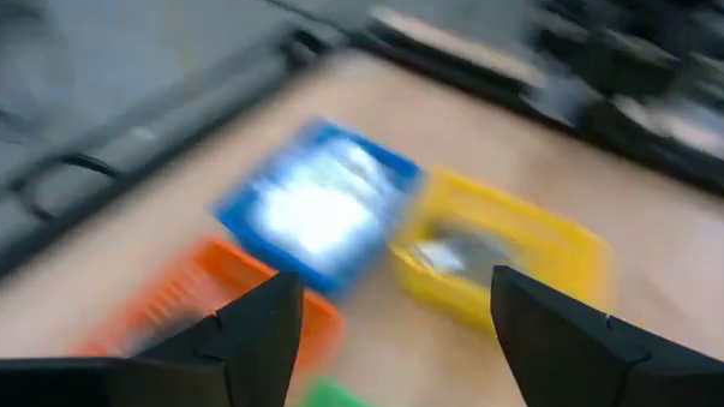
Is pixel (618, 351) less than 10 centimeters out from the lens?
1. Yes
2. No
1
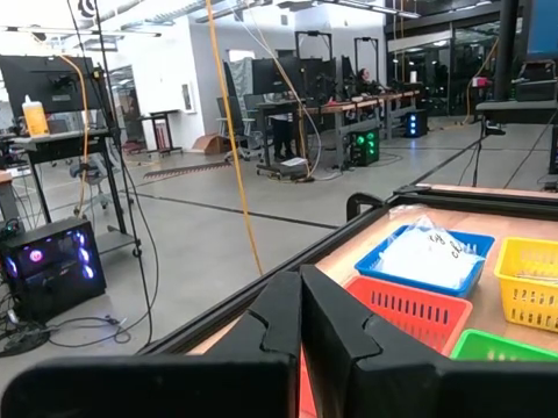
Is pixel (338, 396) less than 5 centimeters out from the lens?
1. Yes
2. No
2
